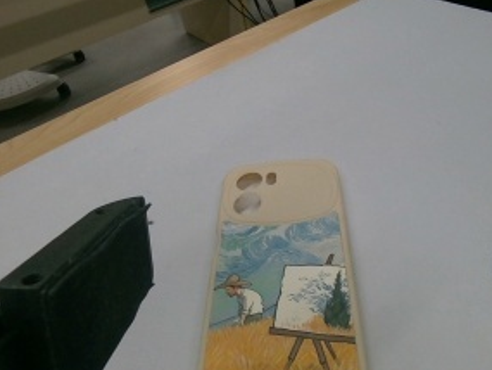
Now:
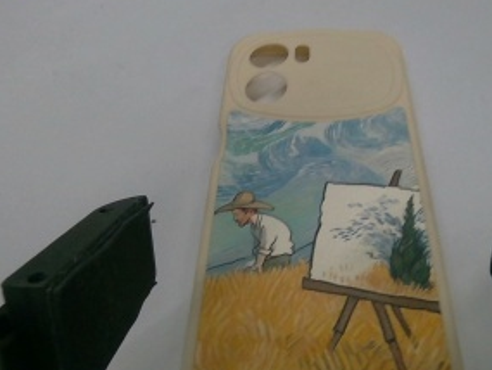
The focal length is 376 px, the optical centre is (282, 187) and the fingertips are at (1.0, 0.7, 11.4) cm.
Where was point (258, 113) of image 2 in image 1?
[241, 221]
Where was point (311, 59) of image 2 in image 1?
[277, 182]
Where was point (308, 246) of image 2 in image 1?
[273, 307]
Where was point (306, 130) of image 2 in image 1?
[273, 231]
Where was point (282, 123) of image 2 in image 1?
[257, 227]
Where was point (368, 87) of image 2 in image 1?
[314, 199]
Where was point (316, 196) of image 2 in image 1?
[279, 274]
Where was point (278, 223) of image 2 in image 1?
[254, 294]
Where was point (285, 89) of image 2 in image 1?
[259, 203]
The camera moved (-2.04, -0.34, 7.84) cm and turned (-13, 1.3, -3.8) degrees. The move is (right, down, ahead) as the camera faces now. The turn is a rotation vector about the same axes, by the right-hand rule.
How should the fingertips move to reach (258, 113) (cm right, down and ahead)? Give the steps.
In image 1: (241, 221)
Lens distortion: small
With the camera's turn undone = (241, 221) rotated by (13, -1.3, 3.8) degrees = (233, 132)
Shift in x = 233 - 258 = -25 px
Pixels from centre = 233 - 282 = -49 px
Depth = (focal length * move right - pixels from centre * move ahead) / shift = (376 * (-2.04) - (-49) * 7.84) / (-25) = (-767.04 - (-384.16)) / (-25) = -382.88 / (-25) = 15.3 cm
Right of the camera = (x - centre x) * depth / focal length = (258 - 282) * 15.3 / 376 = -1.0 cm
Down from the camera = (y - centre y) * depth / focal length = (113 - 187) * 15.3 / 376 = -3.0 cm
From the fingertips = (right, down, depth) - fingertips = (-1.0, -3.0, 15.3) - (1.0, 0.7, 11.4) = (-2.0, -3.7, 3.9) cm
Between the fingers? no
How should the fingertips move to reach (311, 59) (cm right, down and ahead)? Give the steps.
In image 1: (277, 182)
Lens distortion: small
With the camera's turn undone = (277, 182) rotated by (13, -1.3, 3.8) degrees = (271, 94)
Shift in x = 271 - 311 = -40 px
Pixels from centre = 271 - 282 = -11 px
Depth = (focal length * move right - pixels from centre * move ahead) / shift = (376 * (-2.04) - (-11) * 7.84) / (-40) = (-767.04 - (-86.24)) / (-40) = -680.8 / (-40) = 17.0 cm
Right of the camera = (x - centre x) * depth / focal length = (311 - 282) * 17.0 / 376 = 1.3 cm
Down from the camera = (y - centre y) * depth / focal length = (59 - 187) * 17.0 / 376 = -5.8 cm
From the fingertips = (right, down, depth) - fingertips = (1.3, -5.8, 17.0) - (1.0, 0.7, 11.4) = (0.3, -6.5, 5.6) cm
Between the fingers? no
